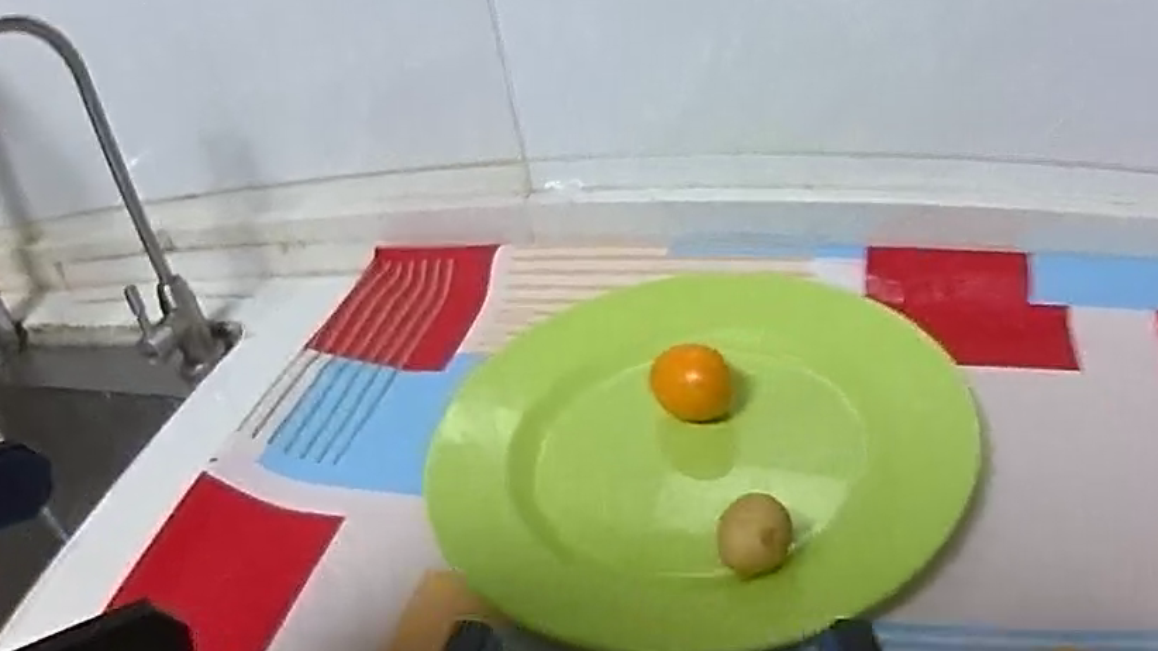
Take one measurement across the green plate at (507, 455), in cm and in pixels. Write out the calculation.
Actual size ≈ 21.6 cm
Edge pixels: (424, 482), (983, 451)
Size in the image = sqrt((983 - 424)^2 + (482 - 451)^2) = 560 px
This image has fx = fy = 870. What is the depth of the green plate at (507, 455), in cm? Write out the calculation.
Distance from the camera = focal length * actual size / size in the image = 870 * 21.6 / 560 = 33.6 cm
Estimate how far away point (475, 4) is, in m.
0.414
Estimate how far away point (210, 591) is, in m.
0.322
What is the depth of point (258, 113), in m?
0.489
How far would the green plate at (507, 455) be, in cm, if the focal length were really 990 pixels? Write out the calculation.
Distance from the camera = focal length * actual size / size in the image = 990 * 21.6 / 560 = 38.2 cm
